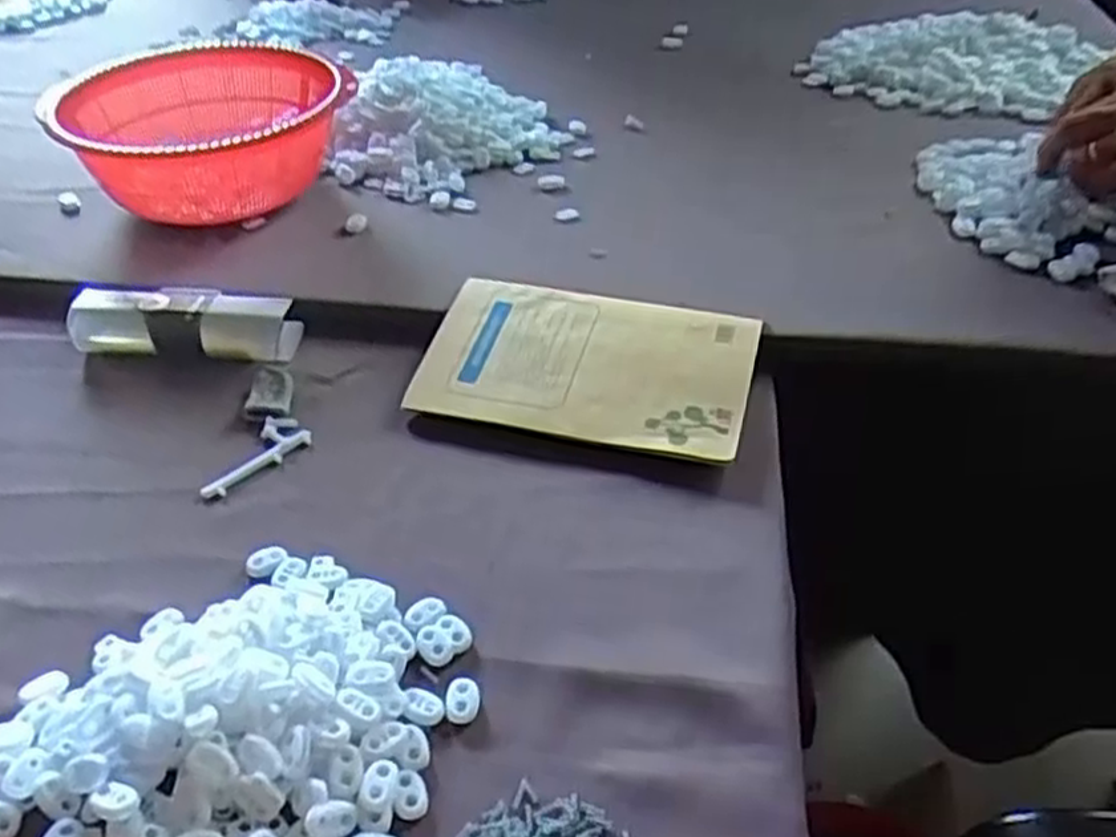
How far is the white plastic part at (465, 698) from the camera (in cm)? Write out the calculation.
Endpoints: (462, 677), (462, 726)
True span ≈ 2.3 cm
Span in pixels = 726 - 677 = 49 px
Focal length ≈ 960 px
Distance from the camera = focal length · true span / span in pixels = 960 · 2.3 / 49 = 45.1 cm
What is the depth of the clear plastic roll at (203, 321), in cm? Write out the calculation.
Endpoints: (66, 317), (303, 330)
True span ≈ 16.5 cm
Span in pixels = √((303 - 66)² + (330 - 317)²) = 237 px
Distance from the camera = focal length · true span / span in pixels = 960 · 16.5 / 237 = 66.8 cm
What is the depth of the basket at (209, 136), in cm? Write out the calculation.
Endpoints: (37, 99), (345, 99)
True span ≈ 25.7 cm
Span in pixels = 345 - 37 = 308 px
Distance from the camera = focal length · true span / span in pixels = 960 · 25.7 / 308 = 80.1 cm
